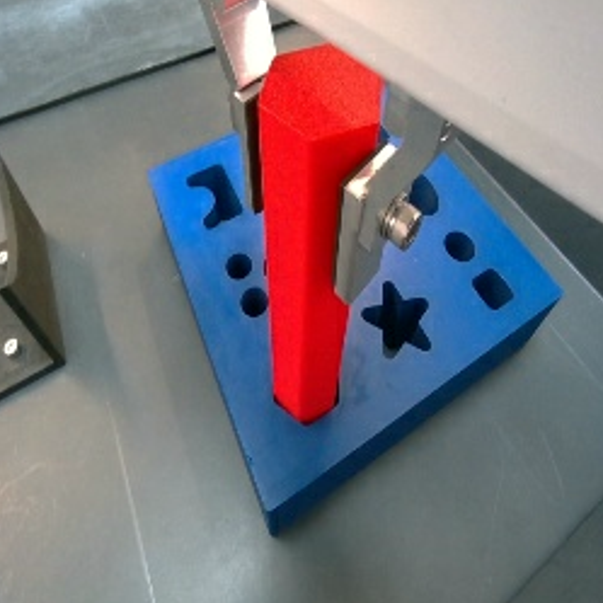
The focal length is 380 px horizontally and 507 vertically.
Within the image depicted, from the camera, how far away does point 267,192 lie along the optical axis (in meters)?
0.133

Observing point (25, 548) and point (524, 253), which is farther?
point (524, 253)

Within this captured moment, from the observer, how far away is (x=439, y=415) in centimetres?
27.1

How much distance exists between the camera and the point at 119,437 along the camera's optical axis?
259 mm

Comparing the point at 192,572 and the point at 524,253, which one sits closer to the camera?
the point at 192,572

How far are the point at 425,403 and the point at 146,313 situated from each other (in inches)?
8.58

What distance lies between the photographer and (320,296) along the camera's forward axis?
0.157 meters

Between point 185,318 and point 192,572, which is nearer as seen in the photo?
point 192,572

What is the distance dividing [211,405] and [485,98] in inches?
9.50

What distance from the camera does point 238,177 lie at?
0.303 metres

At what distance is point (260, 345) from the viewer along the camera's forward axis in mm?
235

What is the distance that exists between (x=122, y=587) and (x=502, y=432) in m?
0.259

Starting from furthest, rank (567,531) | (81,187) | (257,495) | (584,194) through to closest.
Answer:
(81,187), (567,531), (257,495), (584,194)

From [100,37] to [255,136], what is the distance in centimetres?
41.2

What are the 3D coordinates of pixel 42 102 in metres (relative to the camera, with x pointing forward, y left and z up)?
(0.418, 0.295, 0.170)

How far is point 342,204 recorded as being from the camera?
12.4 centimetres

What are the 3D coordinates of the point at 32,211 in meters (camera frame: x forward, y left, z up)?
(0.323, 0.236, 0.059)

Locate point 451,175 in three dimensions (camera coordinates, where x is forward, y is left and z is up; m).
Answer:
(0.308, -0.121, 0.076)

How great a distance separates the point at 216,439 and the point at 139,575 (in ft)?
0.246

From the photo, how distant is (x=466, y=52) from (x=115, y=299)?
1.010 feet

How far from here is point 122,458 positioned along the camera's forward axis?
252 millimetres

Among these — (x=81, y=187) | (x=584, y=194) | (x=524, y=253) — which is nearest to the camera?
(x=584, y=194)

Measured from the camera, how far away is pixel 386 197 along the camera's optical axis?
0.373 ft
